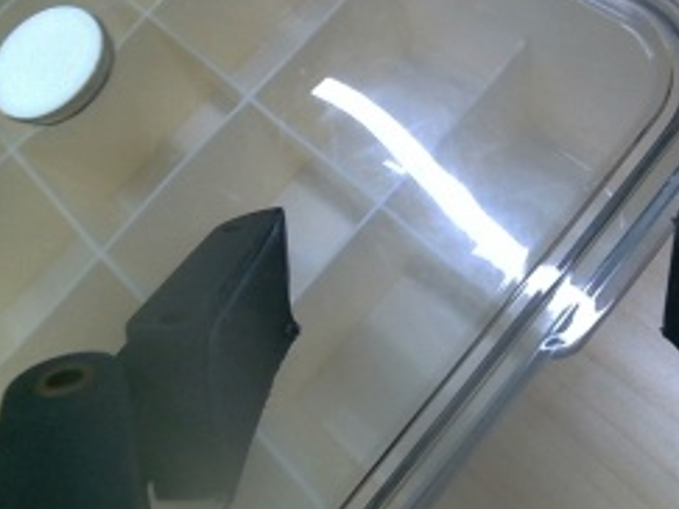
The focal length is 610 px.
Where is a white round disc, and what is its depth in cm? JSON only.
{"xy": [46, 65], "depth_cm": 16.1}
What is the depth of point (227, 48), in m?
0.24
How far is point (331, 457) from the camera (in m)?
0.19
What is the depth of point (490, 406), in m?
0.11
